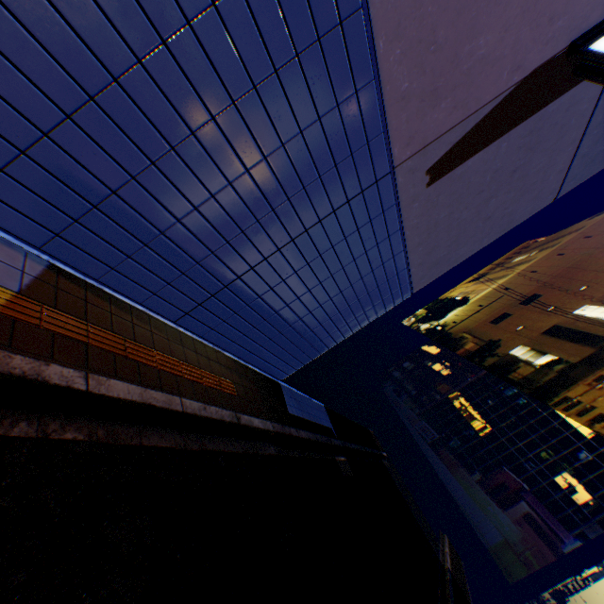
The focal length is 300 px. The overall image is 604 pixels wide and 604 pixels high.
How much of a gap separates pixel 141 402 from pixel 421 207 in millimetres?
5731

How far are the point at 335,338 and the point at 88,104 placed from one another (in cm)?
687

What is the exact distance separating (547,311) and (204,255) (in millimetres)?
34618

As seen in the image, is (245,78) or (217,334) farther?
(217,334)

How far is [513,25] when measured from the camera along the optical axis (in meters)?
4.05

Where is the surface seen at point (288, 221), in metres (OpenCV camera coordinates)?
(-0.21, -1.27, 4.74)

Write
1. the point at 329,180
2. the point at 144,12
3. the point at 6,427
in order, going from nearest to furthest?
1. the point at 6,427
2. the point at 144,12
3. the point at 329,180

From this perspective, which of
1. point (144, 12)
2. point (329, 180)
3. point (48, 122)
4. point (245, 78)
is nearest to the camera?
point (144, 12)

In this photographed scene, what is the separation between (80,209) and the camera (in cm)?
338

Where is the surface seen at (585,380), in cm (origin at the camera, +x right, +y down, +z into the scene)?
(1850, 514, 1970)

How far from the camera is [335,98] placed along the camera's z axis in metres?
3.71

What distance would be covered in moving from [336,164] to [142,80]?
99.7 inches

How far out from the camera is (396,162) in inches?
192

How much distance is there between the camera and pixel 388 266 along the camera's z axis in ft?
22.7

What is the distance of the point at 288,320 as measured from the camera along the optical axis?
671cm

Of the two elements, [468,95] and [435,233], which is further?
[435,233]

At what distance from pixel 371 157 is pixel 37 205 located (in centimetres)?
423

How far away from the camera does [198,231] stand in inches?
165

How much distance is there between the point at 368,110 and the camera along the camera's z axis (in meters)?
4.01

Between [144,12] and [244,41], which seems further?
[244,41]

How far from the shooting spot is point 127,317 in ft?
13.9

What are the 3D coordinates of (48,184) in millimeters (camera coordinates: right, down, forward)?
(-2588, -1200, 3084)

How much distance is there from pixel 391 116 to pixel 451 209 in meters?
2.97
